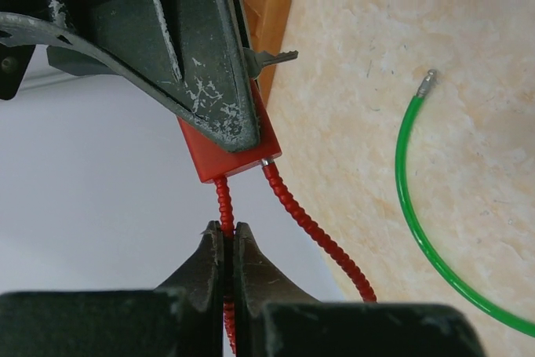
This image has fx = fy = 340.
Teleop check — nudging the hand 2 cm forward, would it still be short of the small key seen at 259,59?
yep
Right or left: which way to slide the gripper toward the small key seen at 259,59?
From the hand's current position, the small key seen at 259,59 is to the right.
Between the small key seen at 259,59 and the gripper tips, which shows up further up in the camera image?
In the camera image, the small key seen at 259,59 appears further up.
